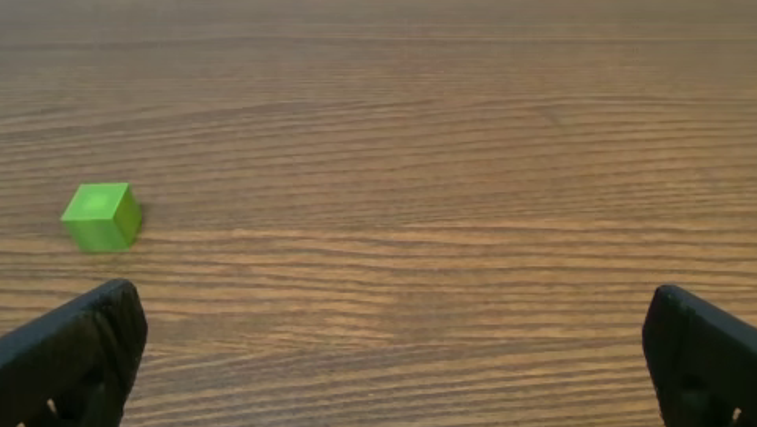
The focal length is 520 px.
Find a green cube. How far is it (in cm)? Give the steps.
Position in the image: (101, 218)
Endpoints: (101, 185), (101, 251)
Size in the image = 251 − 185 = 66 px
Actual size ≈ 3.6 cm
Distance = focal length × actual size / size in the image = 520 × 3.6 / 66 = 28.4 cm
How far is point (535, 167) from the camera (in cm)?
33.2
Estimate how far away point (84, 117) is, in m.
0.370
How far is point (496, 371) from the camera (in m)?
0.229
